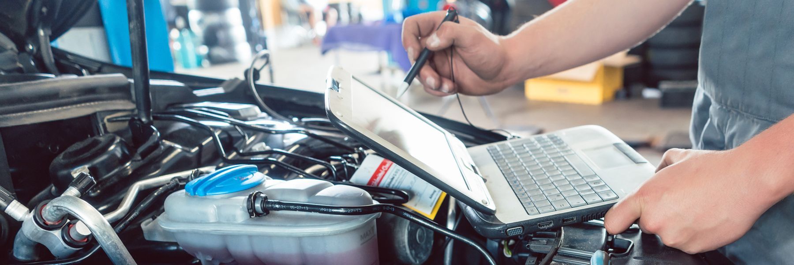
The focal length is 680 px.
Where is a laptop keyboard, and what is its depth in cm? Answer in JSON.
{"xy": [548, 174], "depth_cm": 75.3}
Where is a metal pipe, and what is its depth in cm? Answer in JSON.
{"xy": [145, 186], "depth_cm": 70.4}
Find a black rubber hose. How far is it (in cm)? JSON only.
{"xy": [293, 156], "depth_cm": 80.4}
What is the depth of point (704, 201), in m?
0.590
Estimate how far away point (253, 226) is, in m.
0.608
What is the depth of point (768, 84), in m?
0.713
